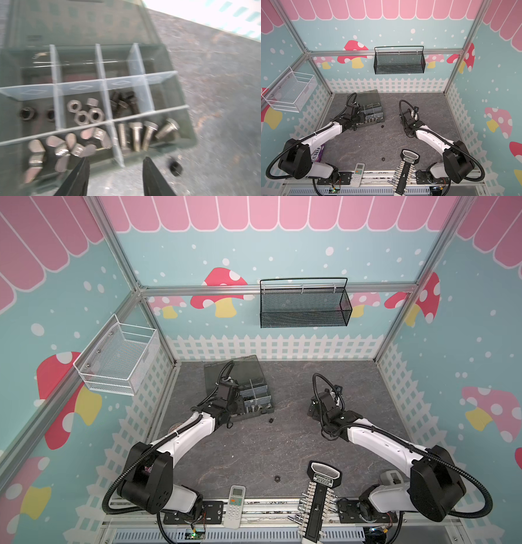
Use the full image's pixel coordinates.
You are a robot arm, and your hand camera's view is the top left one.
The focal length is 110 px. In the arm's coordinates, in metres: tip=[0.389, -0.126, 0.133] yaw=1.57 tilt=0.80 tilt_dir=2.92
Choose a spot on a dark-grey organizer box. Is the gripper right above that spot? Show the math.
Dark-grey organizer box: pixel (7, 124)
Going straight down, the gripper lands at: (98, 151)
Error right in the picture ≈ -0.134 m
Error up in the picture ≈ 0.038 m
Picture right, in the arm's axes = (cos(yaw), sin(yaw)) = (cos(1.57), sin(1.57)) = (0.001, 1.000)
Picture up, in the arm's axes = (-sin(yaw), cos(yaw)) = (-1.000, 0.001)
Move = error right × picture right + error up × picture up = -0.134 × (0.001, 1.000) + 0.038 × (-1.000, 0.001) = (-0.038, -0.134) m
Target = tip + move = (0.389, -0.126) + (-0.038, -0.134) = (0.351, -0.260) m
Length of the move = √((-0.038)² + (-0.134)²) = 0.139 m
Lined up (within 0.02 m)? 0.139 ≥ 0.02, so no
